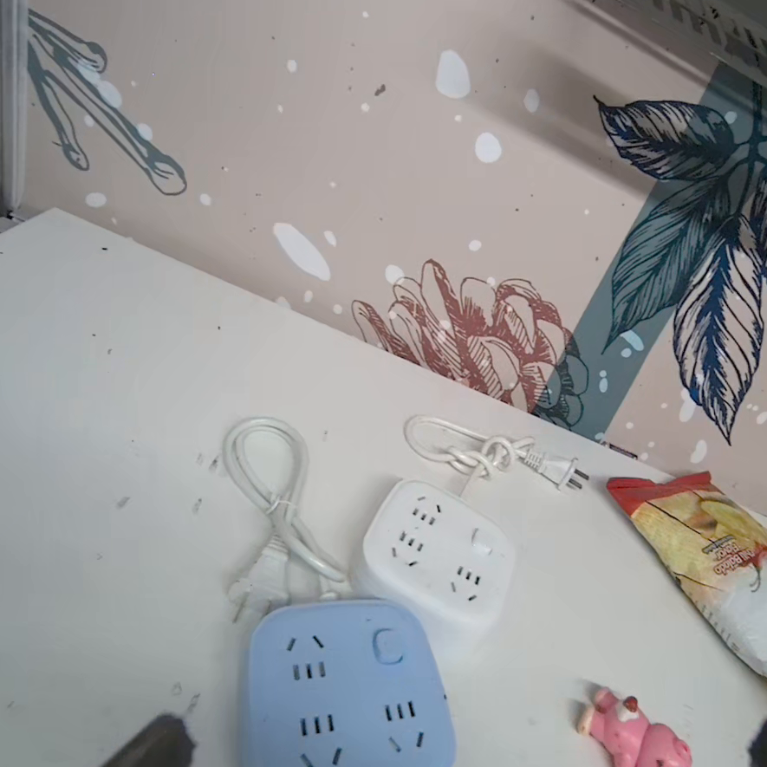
The white socket block is roughly 0.10 metres across.
From the viewpoint of this photo, the white socket block is 0.38 metres away.
